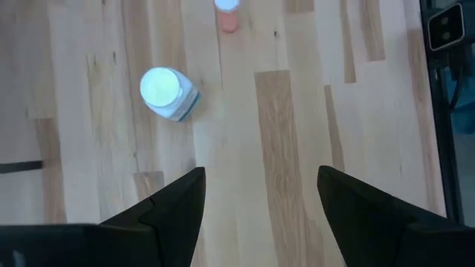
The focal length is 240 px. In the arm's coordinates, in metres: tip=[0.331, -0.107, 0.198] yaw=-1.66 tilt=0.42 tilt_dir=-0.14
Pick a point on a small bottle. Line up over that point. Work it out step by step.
Small bottle: pixel (230, 23)
Going straight down, the gripper lands at: (245, 161)
Offset right in the picture ≈ -0.018 m
Offset up in the picture ≈ 0.173 m
Picture right, in the arm's axes = (cos(yaw), sin(yaw)) = (cos(-1.66), sin(-1.66)) = (-0.089, -0.996)
Picture up, in the arm's axes = (-sin(yaw), cos(yaw)) = (0.996, -0.089)
Move = offset right × picture right + offset up × picture up = -0.018 × (-0.089, -0.996) + 0.173 × (0.996, -0.089) = (0.174, 0.003) m
Target = tip + move = (0.331, -0.107) + (0.174, 0.003) = (0.505, -0.104) m
Length of the move = √(0.174² + 0.003²) = 0.174 m
Lined up already (within 0.02 m)? 0.174 ≥ 0.02, so no
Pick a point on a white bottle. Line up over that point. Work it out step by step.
White bottle: pixel (168, 92)
Going straight down, the gripper lands at: (245, 161)
Offset right in the picture ≈ -0.077 m
Offset up in the picture ≈ 0.070 m
Picture right, in the arm's axes = (cos(yaw), sin(yaw)) = (cos(-1.66), sin(-1.66)) = (-0.089, -0.996)
Picture up, in the arm's axes = (-sin(yaw), cos(yaw)) = (0.996, -0.089)
Move = offset right × picture right + offset up × picture up = -0.077 × (-0.089, -0.996) + 0.070 × (0.996, -0.089) = (0.077, 0.070) m
Target = tip + move = (0.331, -0.107) + (0.077, 0.070) = (0.408, -0.037) m
Length of the move = √(0.077² + 0.070²) = 0.104 m
Lined up already (within 0.02 m)? 0.104 ≥ 0.02, so no
